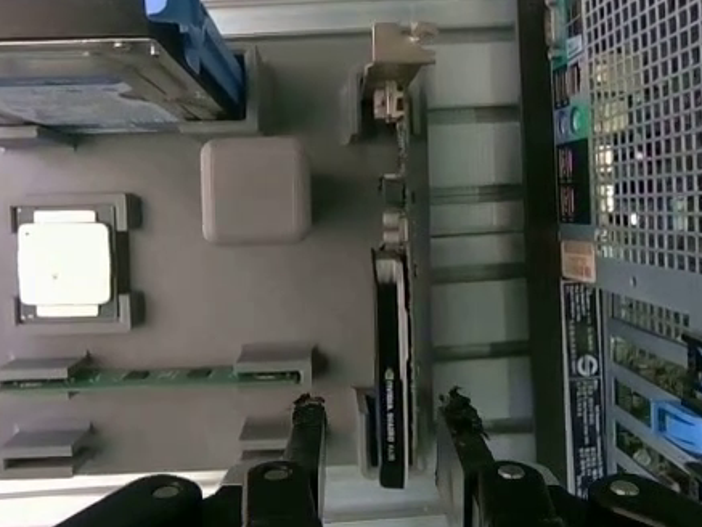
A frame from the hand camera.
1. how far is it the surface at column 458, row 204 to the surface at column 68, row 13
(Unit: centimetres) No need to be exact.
Best guess: 21 centimetres.
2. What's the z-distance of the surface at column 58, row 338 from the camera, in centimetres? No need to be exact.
That's 31 centimetres.
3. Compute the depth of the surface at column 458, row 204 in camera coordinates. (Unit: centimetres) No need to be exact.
Maybe 32 centimetres.
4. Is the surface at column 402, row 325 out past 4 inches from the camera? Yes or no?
Yes.
